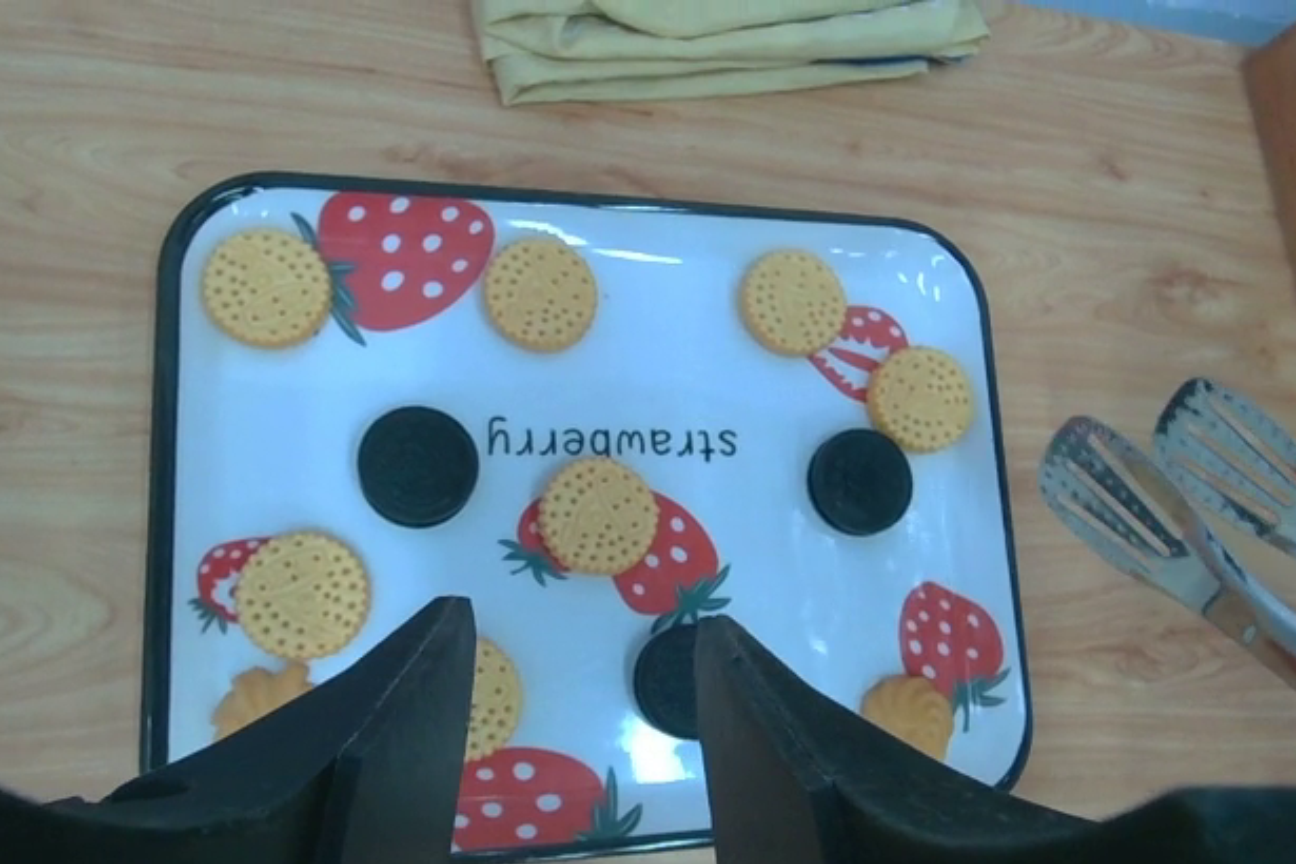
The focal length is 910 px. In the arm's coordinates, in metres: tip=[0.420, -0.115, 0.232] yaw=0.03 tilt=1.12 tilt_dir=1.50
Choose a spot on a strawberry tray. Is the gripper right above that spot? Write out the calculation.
Strawberry tray: pixel (666, 395)
Where the gripper would land: (464, 685)
Gap right in the picture ≈ 0.079 m
Gap up in the picture ≈ 0.124 m
Picture right, in the arm's axes = (cos(yaw), sin(yaw)) = (cos(0.03), sin(0.03)) = (1.000, 0.030)
Picture up, in the arm's axes = (-sin(yaw), cos(yaw)) = (-0.030, 1.000)
Move = gap right · picture right + gap up · picture up = 0.079 · (1.000, 0.030) + 0.124 · (-0.030, 1.000) = (0.075, 0.126) m
New position = tip + move = (0.420, -0.115) + (0.075, 0.126) = (0.495, 0.011) m
Length of the move = √(0.075² + 0.126²) = 0.147 m
Lined up (within 0.02 m)? 0.147 ≥ 0.02, so no
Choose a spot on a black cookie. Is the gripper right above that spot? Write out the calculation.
Black cookie: pixel (418, 452)
Where the gripper would land: (464, 685)
Gap right in the picture ≈ -0.024 m
Gap up in the picture ≈ 0.089 m
Picture right, in the arm's axes = (cos(yaw), sin(yaw)) = (cos(0.03), sin(0.03)) = (1.000, 0.030)
Picture up, in the arm's axes = (-sin(yaw), cos(yaw)) = (-0.030, 1.000)
Move = gap right · picture right + gap up · picture up = -0.024 · (1.000, 0.030) + 0.089 · (-0.030, 1.000) = (-0.027, 0.088) m
New position = tip + move = (0.420, -0.115) + (-0.027, 0.088) = (0.393, -0.027) m
Length of the move = √((-0.027)² + 0.088²) = 0.092 m
Lined up (within 0.02 m)? 0.092 ≥ 0.02, so no
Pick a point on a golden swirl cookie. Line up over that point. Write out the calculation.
Golden swirl cookie: pixel (909, 711)
Where the gripper would land: (464, 685)
Gap right in the picture ≈ 0.184 m
Gap up in the picture ≈ -0.007 m
Picture right, in the arm's axes = (cos(yaw), sin(yaw)) = (cos(0.03), sin(0.03)) = (1.000, 0.030)
Picture up, in the arm's axes = (-sin(yaw), cos(yaw)) = (-0.030, 1.000)
Move = gap right · picture right + gap up · picture up = 0.184 · (1.000, 0.030) + (-0.007) · (-0.030, 1.000) = (0.184, -0.001) m
New position = tip + move = (0.420, -0.115) + (0.184, -0.001) = (0.604, -0.116) m
Length of the move = √(0.184² + (-0.001)²) = 0.184 m
Lined up before moving (within 0.02 m)? 0.184 ≥ 0.02, so no
